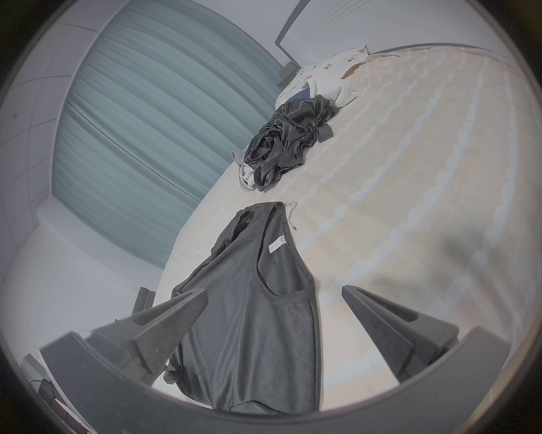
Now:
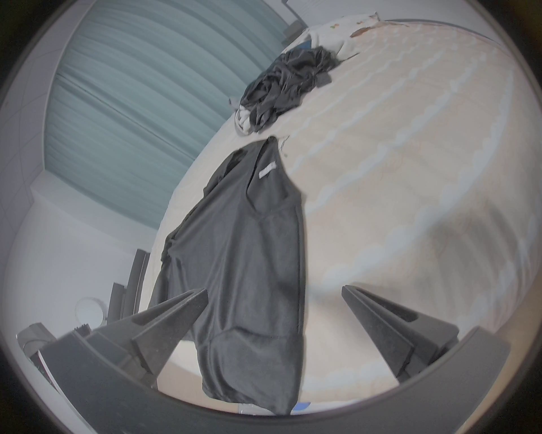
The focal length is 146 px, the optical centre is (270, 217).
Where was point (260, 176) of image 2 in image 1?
[270, 250]
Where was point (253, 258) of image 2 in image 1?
[269, 342]
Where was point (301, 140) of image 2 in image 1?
[309, 211]
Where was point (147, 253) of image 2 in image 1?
[151, 292]
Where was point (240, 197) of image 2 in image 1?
[251, 270]
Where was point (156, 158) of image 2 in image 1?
[162, 199]
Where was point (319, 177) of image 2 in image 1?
[331, 263]
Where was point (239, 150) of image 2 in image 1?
[245, 211]
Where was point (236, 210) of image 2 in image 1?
[247, 283]
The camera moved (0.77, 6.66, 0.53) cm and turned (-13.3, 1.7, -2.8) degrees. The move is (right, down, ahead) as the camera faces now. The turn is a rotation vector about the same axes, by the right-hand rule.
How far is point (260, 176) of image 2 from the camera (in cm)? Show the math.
Match in image 1: (270, 250)
Lens distortion: small
Corrected for the turn = (270, 250) rotated by (13.3, -1.7, 2.8) degrees = (265, 215)
Shift in y = 215 - 176 = 39 px
Pixels from centre = 215 - 217 = -2 px
Depth = (focal length * move down - pixels from centre * move ahead) / shift = (146 * 6.66 - (-2) * 0.53) / 39 = (972.36 - (-1.06)) / 39 = 973.42 / 39 = 25.0 cm
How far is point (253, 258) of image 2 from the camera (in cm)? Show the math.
Match in image 1: (269, 342)
Lens distortion: too large to triangulate
Depth: about 17.5 cm
